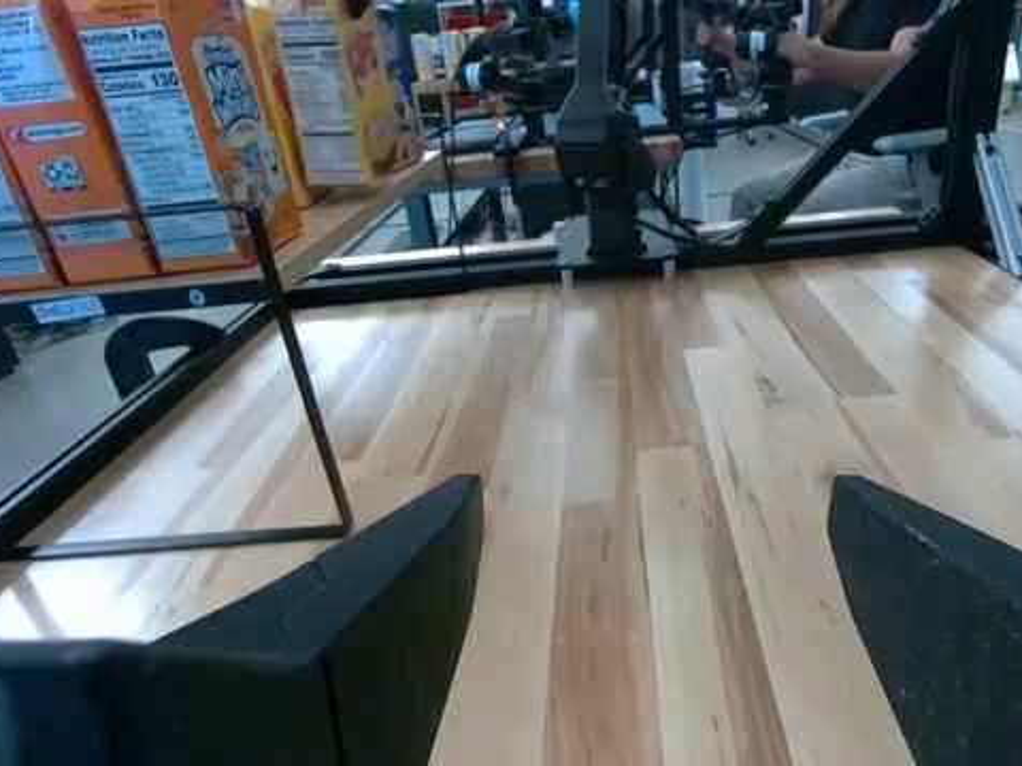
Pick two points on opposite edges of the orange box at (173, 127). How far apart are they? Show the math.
Real span ≈ 7.5 cm
Edge pixels: (118, 143), (266, 102)
Span in pixels = √((266 − 118)² + (143 − 102)²) = 154 px
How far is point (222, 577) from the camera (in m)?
0.36
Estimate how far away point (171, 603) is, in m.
0.34
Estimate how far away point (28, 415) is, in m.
2.67
